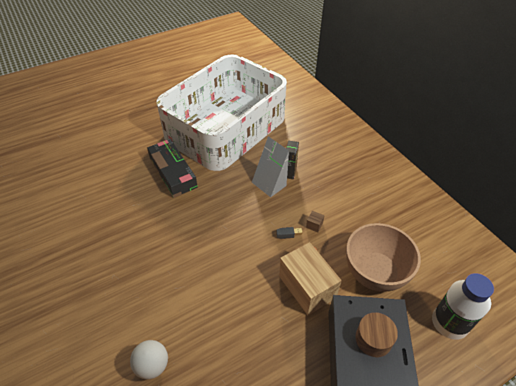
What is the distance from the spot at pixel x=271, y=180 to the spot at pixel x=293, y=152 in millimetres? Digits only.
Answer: 57
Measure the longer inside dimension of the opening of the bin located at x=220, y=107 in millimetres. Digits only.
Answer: 191
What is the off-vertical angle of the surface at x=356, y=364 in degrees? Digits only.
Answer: 90
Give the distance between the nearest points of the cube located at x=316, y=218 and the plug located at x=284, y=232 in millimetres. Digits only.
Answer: 11
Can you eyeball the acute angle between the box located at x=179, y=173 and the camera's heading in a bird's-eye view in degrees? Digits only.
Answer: 30
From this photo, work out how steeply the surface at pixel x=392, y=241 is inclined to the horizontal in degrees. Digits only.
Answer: 71
